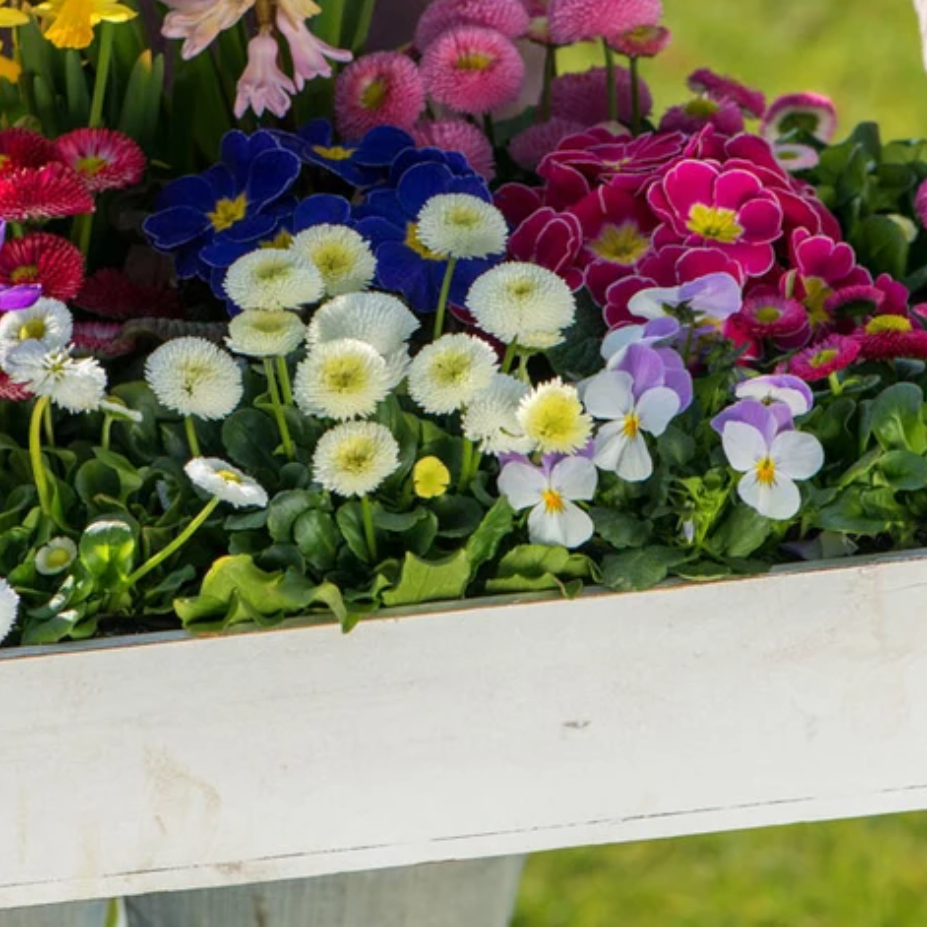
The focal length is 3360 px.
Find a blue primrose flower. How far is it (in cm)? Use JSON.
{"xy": [227, 203], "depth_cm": 116.8}
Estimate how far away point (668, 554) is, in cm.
107.4
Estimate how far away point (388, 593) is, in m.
1.067
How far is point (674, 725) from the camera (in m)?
1.088
